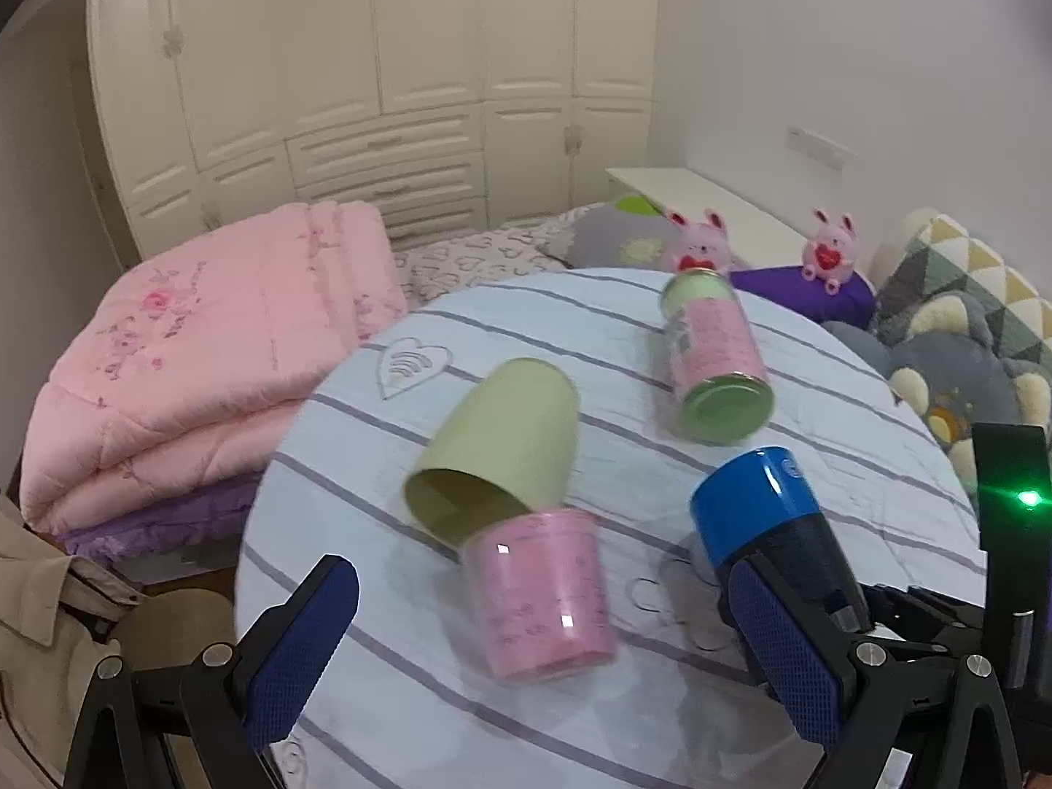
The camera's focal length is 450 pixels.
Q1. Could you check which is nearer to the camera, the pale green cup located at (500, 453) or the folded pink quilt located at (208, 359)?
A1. The pale green cup is the nearer one.

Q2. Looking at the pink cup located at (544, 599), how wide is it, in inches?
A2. Probably around 2.3 in.

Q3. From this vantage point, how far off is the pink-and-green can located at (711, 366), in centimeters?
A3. Approximately 26.5 cm.

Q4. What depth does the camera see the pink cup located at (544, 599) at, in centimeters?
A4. Somewhere near 17.2 cm.

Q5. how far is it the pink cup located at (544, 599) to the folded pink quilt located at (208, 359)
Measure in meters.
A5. It's about 0.755 m.

